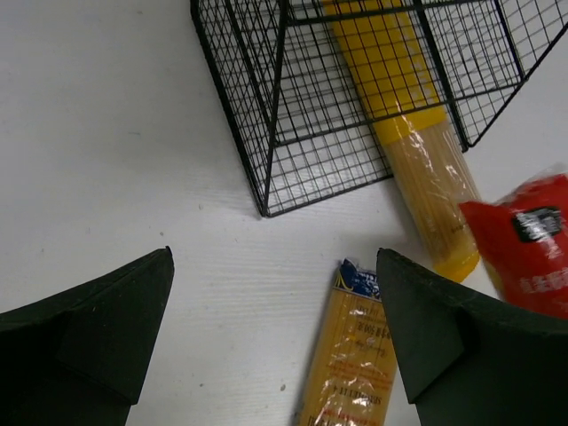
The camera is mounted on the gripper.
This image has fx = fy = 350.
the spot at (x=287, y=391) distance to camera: 0.304 m.
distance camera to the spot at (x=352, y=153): 0.346 m.
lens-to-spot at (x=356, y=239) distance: 0.339 m.
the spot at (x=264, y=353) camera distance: 0.302 m.
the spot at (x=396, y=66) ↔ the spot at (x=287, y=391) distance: 0.321 m.
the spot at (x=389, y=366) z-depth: 0.309 m.
